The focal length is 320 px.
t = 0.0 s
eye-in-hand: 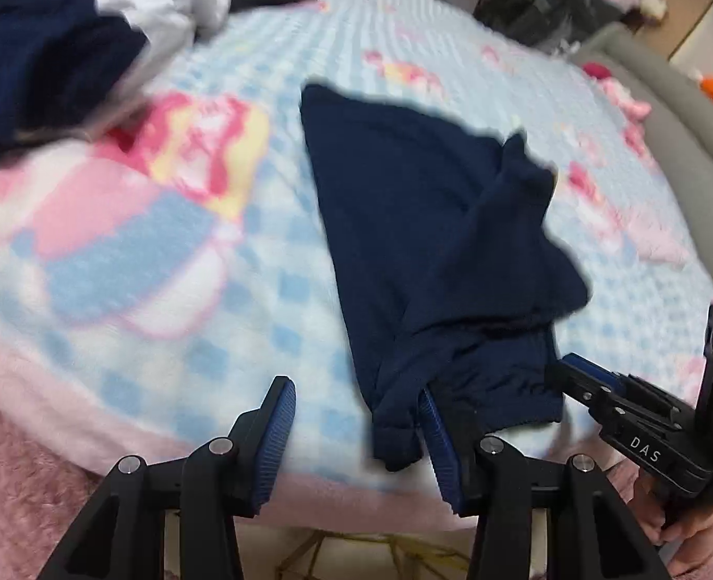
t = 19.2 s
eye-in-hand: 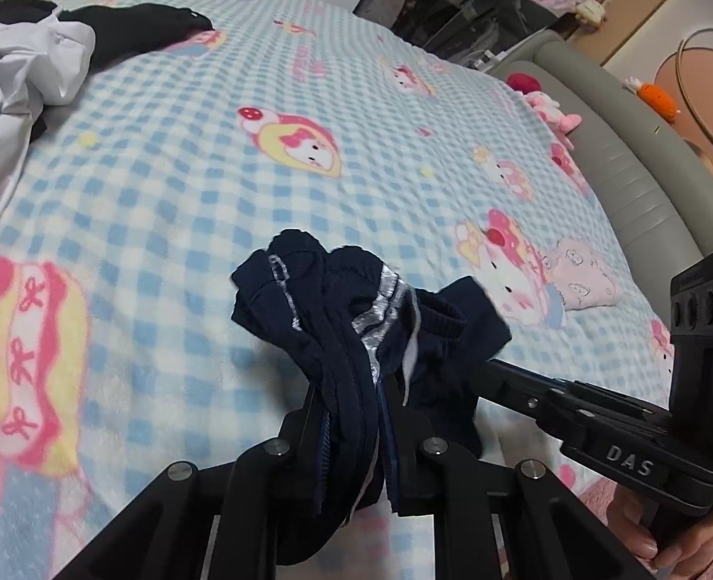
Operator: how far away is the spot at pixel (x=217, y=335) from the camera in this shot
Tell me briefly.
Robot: Depth: 6.6in.
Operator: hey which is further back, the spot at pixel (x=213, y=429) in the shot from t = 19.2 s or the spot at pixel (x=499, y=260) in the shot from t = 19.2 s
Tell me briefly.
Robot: The spot at pixel (x=499, y=260) in the shot from t = 19.2 s, I'd say.
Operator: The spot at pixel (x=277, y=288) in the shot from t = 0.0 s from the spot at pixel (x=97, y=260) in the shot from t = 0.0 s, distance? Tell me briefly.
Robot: Estimated: 3.1in.
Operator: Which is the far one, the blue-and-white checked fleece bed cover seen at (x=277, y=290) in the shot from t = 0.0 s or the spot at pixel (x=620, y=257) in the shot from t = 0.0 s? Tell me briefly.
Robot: The spot at pixel (x=620, y=257) in the shot from t = 0.0 s sits farther back.
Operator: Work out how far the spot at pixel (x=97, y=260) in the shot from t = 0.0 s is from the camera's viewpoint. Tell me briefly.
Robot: I'd say 3.5in.
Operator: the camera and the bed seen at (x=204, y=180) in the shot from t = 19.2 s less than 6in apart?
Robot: No
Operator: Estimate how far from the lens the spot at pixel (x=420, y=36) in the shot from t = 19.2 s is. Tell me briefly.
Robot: Its depth is about 61.7in.
